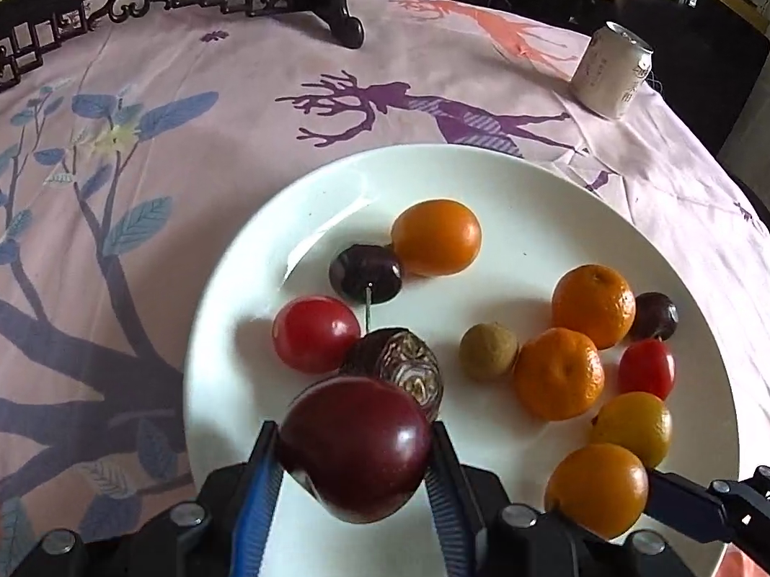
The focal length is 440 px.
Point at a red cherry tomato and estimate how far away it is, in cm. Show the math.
Location: (313, 331)
Edge pixels: (290, 366), (337, 299)
Apparent size = √((337 - 290)² + (366 - 299)²) = 82 px
Actual size ≈ 2.9 cm
Distance = focal length × actual size / apparent size = 440 × 2.9 / 82 = 15.6 cm
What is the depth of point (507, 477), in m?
0.161
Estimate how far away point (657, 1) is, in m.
1.334
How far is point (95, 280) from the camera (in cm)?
18.7
